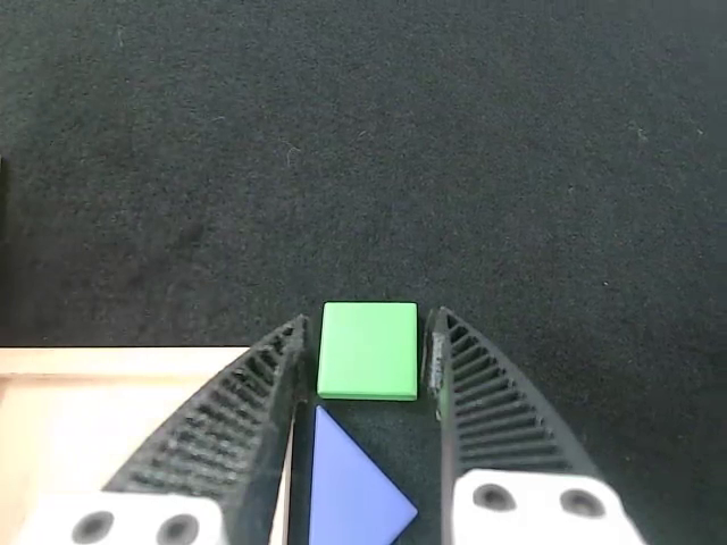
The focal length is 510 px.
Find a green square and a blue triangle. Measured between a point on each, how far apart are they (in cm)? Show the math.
Green square: at (367, 350), depth ≈ 18.6 cm
Blue triangle: at (352, 487), depth ≈ 17.1 cm
Offset in the image plane ≈ 4.3 cm
Depth offset = 18.6 − 17.1 = 1.5 cm
Straight-line distance = √(offset in the image plane² + depth offset²) = √(4.3² + 1.5²) = 4.6 cm
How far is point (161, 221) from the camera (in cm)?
22.8
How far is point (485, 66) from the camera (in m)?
0.263
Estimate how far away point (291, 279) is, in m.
0.213
